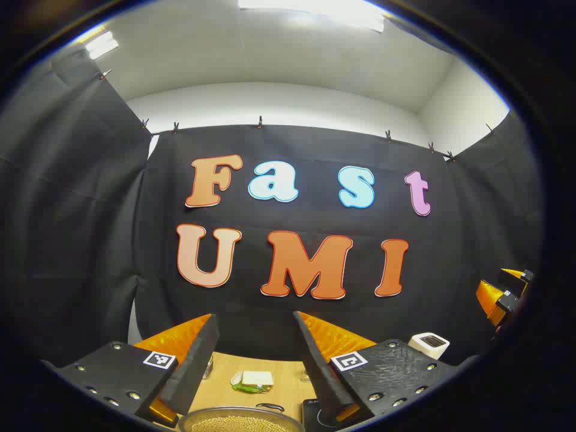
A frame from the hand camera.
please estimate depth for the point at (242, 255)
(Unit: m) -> 0.550 metres
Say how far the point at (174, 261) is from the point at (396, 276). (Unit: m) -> 0.749 metres
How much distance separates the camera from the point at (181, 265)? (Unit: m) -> 0.533 metres
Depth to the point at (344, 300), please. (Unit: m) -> 0.525 metres
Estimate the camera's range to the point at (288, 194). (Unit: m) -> 0.603 metres
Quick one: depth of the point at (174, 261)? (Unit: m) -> 0.536 metres
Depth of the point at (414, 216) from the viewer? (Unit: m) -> 0.606 metres
